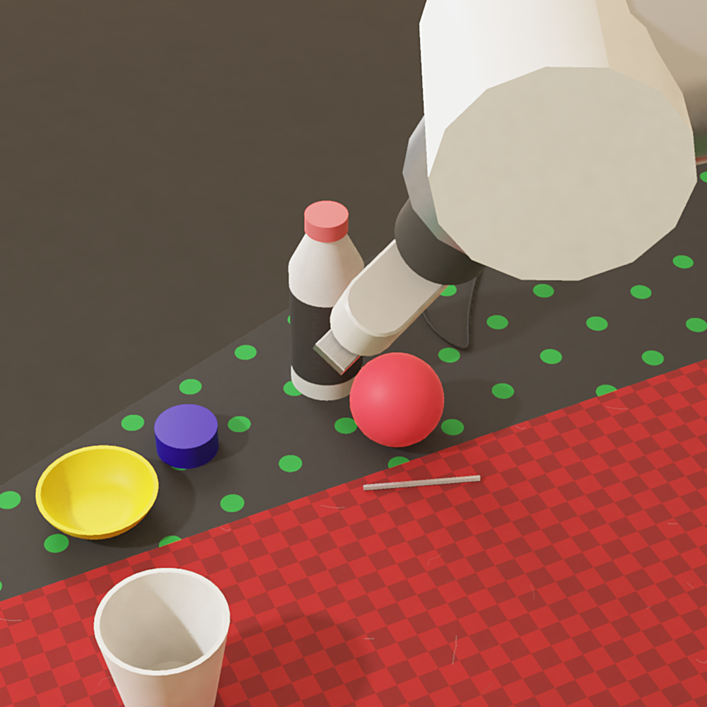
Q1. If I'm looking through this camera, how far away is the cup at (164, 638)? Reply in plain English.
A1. 40.5 inches from the camera.

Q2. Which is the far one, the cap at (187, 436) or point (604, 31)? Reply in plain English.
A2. The cap at (187, 436) is farther.

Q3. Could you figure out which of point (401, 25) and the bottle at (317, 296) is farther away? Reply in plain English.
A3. It would be point (401, 25).

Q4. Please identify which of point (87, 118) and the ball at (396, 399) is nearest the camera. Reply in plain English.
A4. The ball at (396, 399), by the look of it.

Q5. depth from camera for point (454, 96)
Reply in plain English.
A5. Depth: 22.5 inches.

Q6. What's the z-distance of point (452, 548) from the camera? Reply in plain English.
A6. Estimated at 43.9 inches.

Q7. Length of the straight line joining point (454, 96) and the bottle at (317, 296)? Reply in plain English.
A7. Approximately 23.1 inches.

